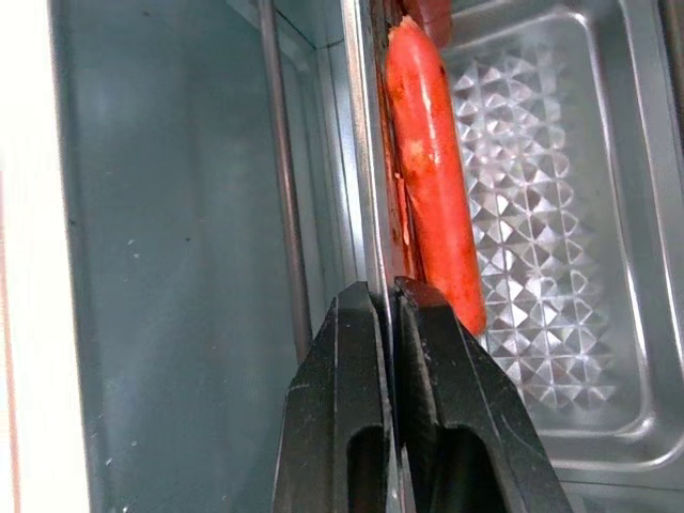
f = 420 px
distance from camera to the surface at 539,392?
22.1 cm.

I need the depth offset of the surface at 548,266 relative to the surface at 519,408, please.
16.0 cm.

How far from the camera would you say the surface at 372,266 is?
8.6 cm.

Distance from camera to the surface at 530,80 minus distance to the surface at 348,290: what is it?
14.3 cm.

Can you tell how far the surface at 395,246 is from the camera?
9.7 cm.

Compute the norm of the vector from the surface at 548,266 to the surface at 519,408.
18.2 cm.

